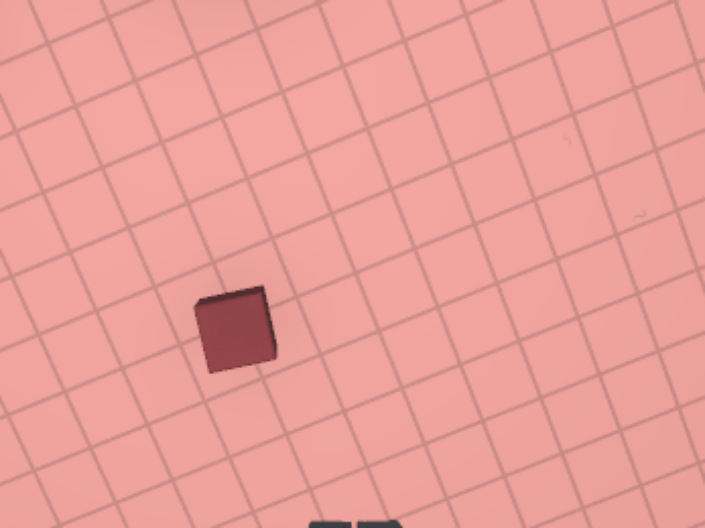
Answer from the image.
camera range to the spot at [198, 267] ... 0.320 m
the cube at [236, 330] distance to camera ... 0.301 m
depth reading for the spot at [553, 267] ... 0.328 m
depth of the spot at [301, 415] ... 0.327 m
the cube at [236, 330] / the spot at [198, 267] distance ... 0.032 m
